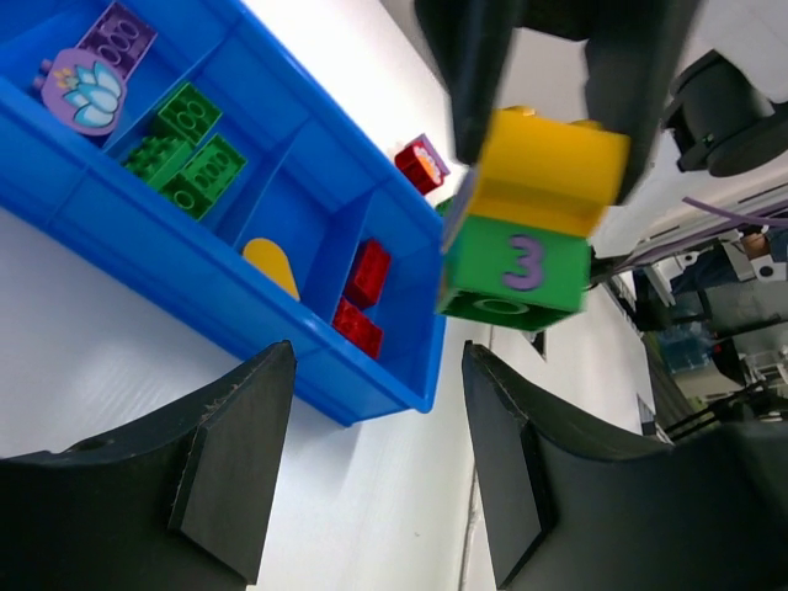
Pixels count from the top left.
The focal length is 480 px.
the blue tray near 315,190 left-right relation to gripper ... Left.
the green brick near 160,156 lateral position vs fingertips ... 0.145 meters to the left.
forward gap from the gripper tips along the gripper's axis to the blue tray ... 0.283 meters.
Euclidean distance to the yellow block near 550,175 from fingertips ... 0.074 meters.
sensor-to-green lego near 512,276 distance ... 0.116 meters.
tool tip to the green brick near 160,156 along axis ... 0.186 meters.
